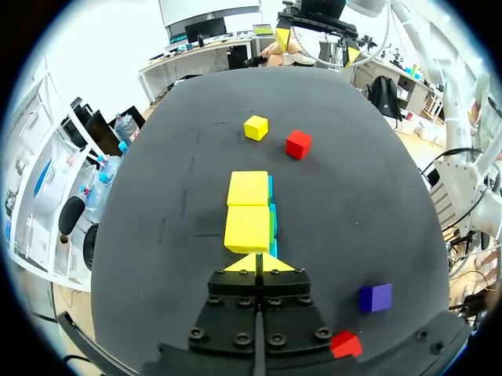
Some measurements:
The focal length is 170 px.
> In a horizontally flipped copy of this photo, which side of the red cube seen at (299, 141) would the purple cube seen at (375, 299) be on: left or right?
left
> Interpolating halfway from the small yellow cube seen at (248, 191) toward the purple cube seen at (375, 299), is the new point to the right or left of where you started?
right
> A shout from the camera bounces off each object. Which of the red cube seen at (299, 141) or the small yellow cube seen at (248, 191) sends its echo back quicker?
the small yellow cube
